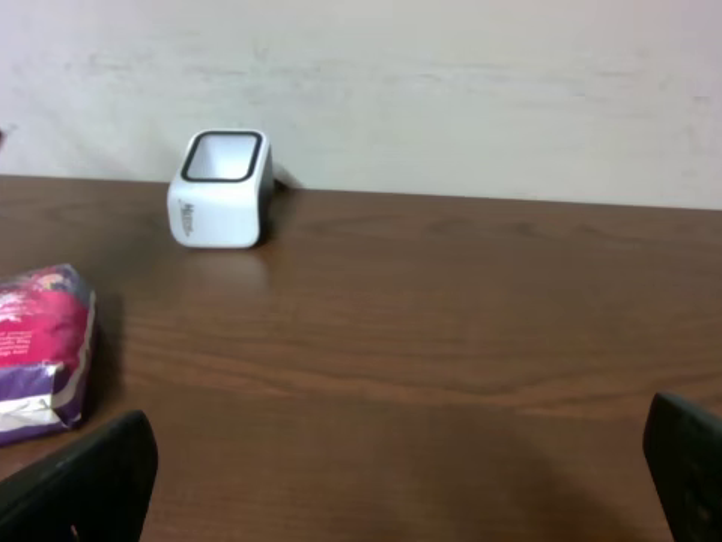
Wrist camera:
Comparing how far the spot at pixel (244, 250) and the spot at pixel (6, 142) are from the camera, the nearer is the spot at pixel (244, 250).
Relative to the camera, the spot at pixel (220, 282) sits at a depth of 45 cm.
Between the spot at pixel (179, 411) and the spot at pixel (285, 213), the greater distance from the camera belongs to the spot at pixel (285, 213).
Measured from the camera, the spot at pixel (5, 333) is 29 cm away.
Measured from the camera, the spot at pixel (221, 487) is 27 cm away.
